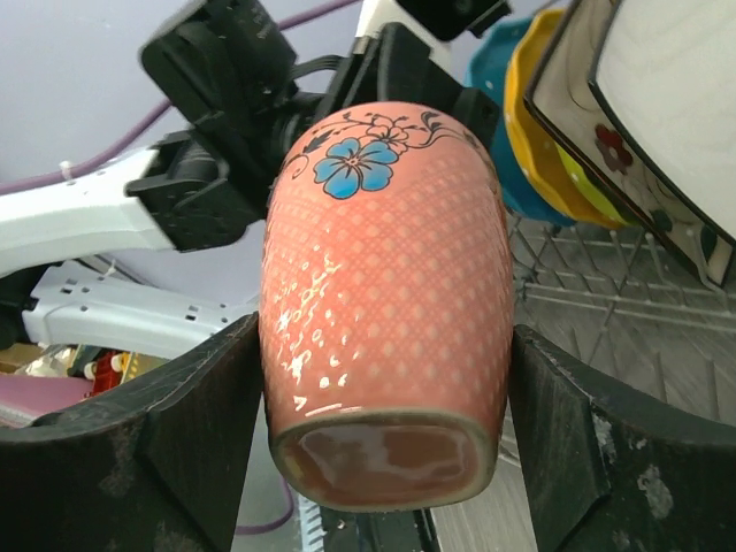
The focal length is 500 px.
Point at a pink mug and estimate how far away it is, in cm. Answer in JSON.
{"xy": [384, 309], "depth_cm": 12.1}
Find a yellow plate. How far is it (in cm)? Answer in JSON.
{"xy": [560, 183], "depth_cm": 39.8}
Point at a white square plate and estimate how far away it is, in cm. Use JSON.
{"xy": [703, 79], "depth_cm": 32.1}
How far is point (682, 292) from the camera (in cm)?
41.6
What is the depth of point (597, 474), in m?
0.08
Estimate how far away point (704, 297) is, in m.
0.41
